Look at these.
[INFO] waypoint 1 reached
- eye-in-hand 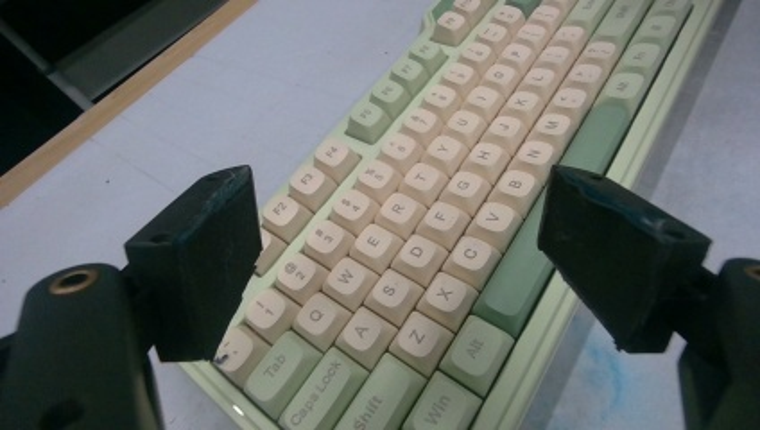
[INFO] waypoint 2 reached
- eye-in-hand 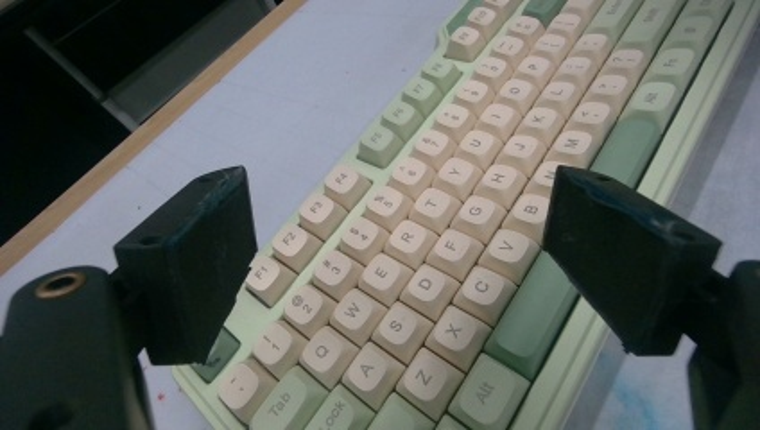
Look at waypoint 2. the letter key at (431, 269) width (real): 15 millimetres
